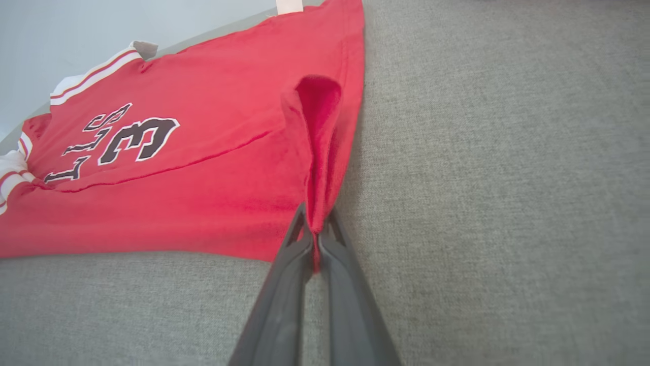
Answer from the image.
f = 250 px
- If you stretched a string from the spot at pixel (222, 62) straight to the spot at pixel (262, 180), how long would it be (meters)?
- 0.157 meters
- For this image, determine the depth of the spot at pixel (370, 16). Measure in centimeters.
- 21.6 centimeters
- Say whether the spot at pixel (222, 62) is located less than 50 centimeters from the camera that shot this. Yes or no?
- Yes
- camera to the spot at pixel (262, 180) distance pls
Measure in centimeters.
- 15.0 centimeters
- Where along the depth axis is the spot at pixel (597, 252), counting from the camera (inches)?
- 3.5 inches
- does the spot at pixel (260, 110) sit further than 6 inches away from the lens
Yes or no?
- Yes
